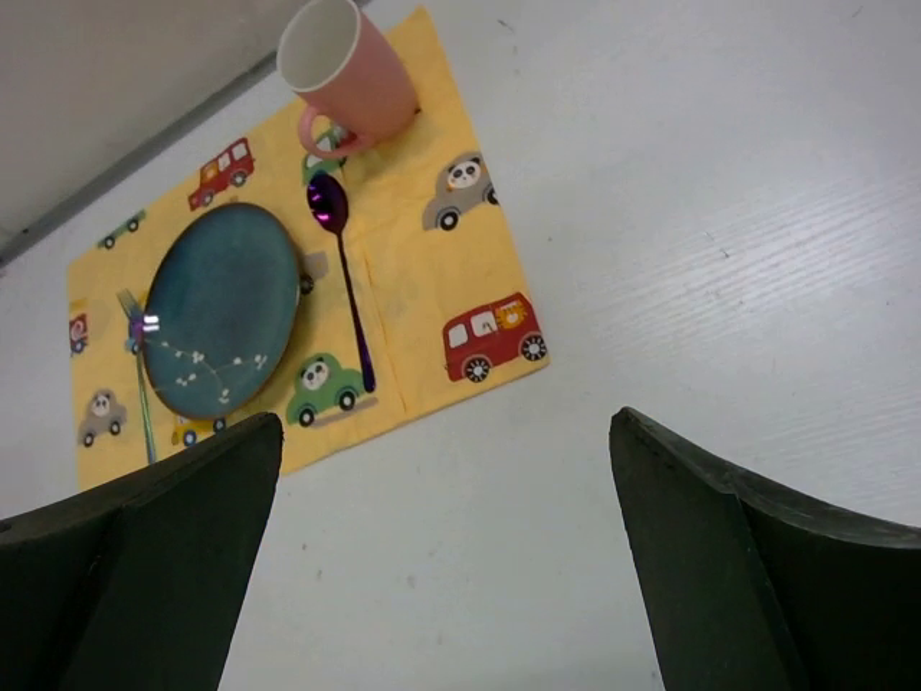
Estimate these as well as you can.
1. How far to the left or right of where the gripper is pointing is the mug in cm?
left by 7.9 cm
2. the depth at the mug in cm?
~42.5 cm
